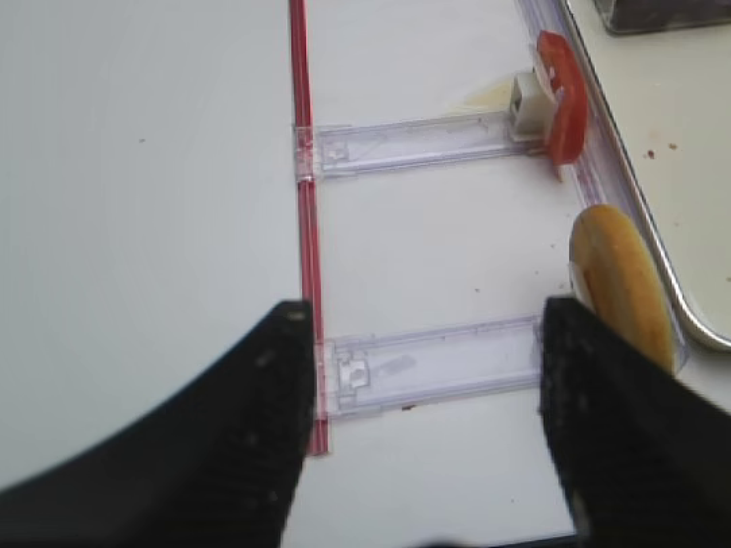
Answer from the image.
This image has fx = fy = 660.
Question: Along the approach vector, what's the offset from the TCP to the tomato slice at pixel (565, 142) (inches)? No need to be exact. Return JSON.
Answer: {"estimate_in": 9}

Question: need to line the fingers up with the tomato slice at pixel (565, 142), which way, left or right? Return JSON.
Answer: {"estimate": "right"}

